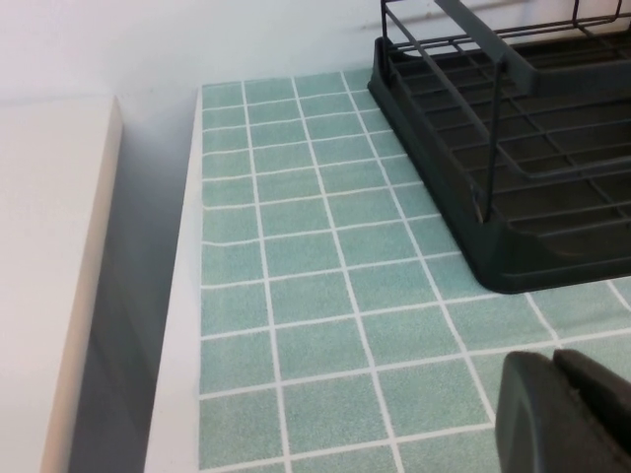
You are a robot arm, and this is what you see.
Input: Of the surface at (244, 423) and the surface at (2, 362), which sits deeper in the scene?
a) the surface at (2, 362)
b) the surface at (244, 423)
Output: a
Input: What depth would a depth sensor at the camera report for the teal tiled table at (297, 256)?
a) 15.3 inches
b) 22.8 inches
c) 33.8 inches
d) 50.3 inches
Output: a
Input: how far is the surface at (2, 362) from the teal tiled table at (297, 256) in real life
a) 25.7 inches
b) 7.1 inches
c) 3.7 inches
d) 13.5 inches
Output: b
